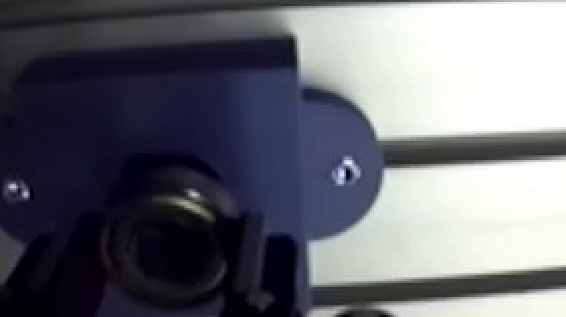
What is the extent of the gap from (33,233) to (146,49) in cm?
6.7

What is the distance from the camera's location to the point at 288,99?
193mm

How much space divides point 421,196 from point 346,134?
0.035 meters

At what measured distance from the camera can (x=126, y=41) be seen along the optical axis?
210 millimetres

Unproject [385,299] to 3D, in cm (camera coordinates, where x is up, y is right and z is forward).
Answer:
(-4.7, 3.4, 25.2)

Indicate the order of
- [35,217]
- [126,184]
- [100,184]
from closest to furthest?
1. [126,184]
2. [100,184]
3. [35,217]

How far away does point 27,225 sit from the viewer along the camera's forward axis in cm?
22.4

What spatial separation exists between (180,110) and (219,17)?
0.031 m

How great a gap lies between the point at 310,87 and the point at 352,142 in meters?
0.019

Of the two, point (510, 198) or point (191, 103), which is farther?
point (510, 198)

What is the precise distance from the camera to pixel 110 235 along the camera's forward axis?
17.6 cm

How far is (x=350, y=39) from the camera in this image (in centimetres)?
21.2

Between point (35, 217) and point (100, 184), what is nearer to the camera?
point (100, 184)

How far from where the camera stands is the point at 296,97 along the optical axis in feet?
0.633

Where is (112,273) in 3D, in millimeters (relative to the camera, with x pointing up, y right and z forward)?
(-27, -40, 179)

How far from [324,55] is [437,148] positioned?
47 mm

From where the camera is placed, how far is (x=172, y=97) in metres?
0.193

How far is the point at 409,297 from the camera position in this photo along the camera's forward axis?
0.825 ft

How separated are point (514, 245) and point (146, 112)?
4.91 inches

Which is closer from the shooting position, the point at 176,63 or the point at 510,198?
the point at 176,63

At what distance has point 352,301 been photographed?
0.252 m

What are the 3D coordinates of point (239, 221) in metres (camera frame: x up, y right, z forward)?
(-0.015, -0.010, 0.184)

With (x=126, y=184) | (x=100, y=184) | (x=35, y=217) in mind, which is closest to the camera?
(x=126, y=184)
